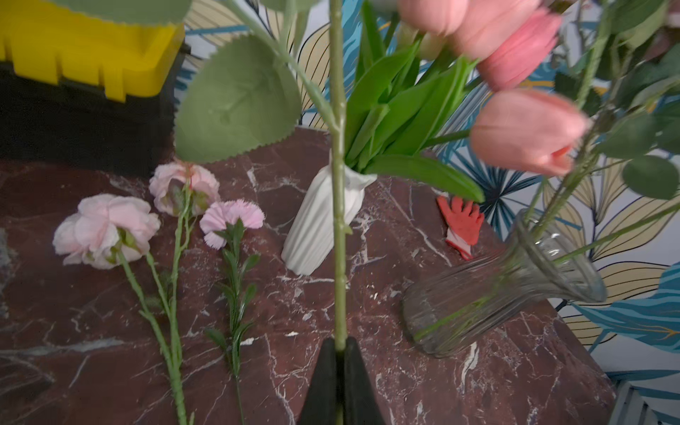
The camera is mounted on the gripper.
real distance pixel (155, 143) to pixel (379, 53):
30 centimetres
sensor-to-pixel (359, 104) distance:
17 centimetres
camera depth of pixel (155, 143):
30 centimetres
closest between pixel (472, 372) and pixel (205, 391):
pixel (205, 391)
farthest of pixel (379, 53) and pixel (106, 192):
pixel (106, 192)
